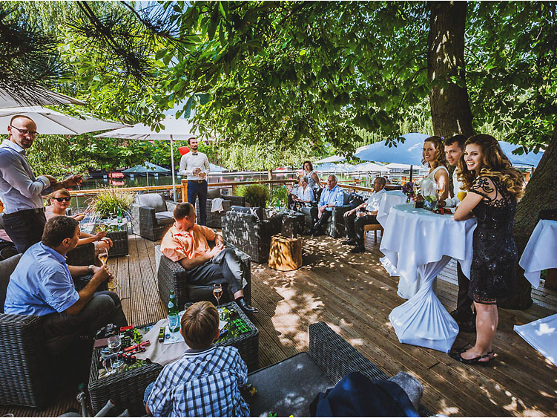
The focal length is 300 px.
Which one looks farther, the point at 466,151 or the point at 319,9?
the point at 319,9

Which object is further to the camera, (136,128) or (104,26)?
(136,128)

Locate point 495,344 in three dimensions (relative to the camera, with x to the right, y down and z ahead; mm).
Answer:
(1807, 1123, 2449)

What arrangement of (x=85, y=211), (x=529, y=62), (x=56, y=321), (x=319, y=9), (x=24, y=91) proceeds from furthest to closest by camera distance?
(x=85, y=211) → (x=529, y=62) → (x=319, y=9) → (x=56, y=321) → (x=24, y=91)

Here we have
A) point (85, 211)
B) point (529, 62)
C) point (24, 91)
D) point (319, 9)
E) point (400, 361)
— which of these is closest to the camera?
point (24, 91)

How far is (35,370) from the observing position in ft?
5.79

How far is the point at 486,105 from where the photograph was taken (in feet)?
14.5

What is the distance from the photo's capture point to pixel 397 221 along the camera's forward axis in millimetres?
2650

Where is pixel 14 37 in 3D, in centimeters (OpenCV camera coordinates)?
(-117, -76, 132)

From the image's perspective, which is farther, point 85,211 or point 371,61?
point 85,211

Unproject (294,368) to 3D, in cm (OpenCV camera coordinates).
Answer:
(9, 91, 169)

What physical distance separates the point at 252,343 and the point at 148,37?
6.52ft

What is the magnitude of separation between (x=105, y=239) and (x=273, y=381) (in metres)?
1.87

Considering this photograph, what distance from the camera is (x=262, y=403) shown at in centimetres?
146

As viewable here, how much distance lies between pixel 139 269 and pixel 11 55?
10.9 feet

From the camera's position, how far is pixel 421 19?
4.25 meters

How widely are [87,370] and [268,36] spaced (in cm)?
312

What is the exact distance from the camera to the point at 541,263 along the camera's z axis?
2269 mm

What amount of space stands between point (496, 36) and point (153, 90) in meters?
4.73

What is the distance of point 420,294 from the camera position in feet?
8.67

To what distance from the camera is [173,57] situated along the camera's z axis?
246 centimetres

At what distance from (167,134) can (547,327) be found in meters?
7.42

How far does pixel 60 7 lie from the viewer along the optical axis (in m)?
5.17
